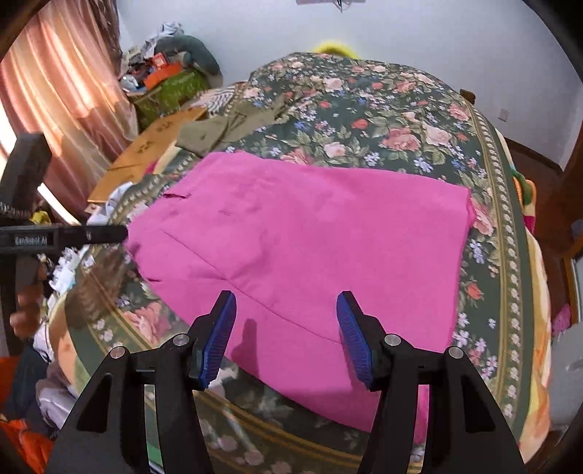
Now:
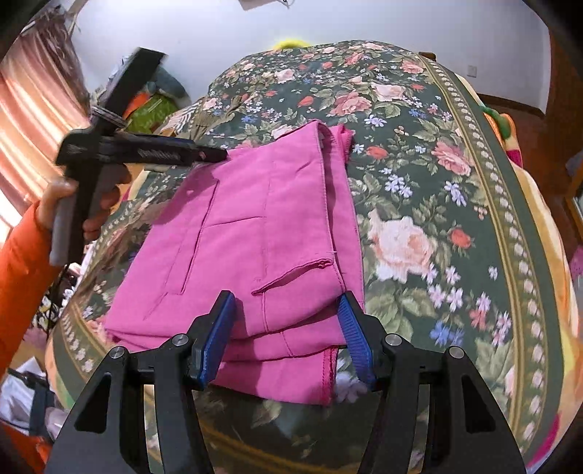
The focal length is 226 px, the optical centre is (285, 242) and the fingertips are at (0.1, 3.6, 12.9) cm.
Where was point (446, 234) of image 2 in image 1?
[464, 286]
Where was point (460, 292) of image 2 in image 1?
[466, 334]
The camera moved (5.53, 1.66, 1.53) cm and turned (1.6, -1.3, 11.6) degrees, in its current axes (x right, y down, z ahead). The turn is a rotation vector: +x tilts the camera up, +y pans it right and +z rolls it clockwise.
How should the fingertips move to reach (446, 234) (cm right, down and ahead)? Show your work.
In image 1: (464, 286)
Lens distortion: too large to triangulate
Depth by eye ≈ 14.2 cm
Right of the camera ≈ 12.6 cm
Down from the camera ≈ -0.6 cm
From the fingertips = (right, down, depth) − fingertips = (12.6, -0.6, 14.2) − (0.1, 3.6, 12.9) = (12.5, -4.2, 1.3) cm
Between the fingers? no
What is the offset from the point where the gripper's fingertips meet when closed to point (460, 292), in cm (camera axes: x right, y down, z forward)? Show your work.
In image 1: (466, 334)
Lens distortion: too large to triangulate
Depth by eye ≈ 11.6 cm
Right of the camera ≈ 12.0 cm
Down from the camera ≈ 3.4 cm
From the fingertips = (right, down, depth) − fingertips = (12.0, 3.4, 11.6) − (0.1, 3.6, 12.9) = (11.9, -0.2, -1.3) cm
Between the fingers? no
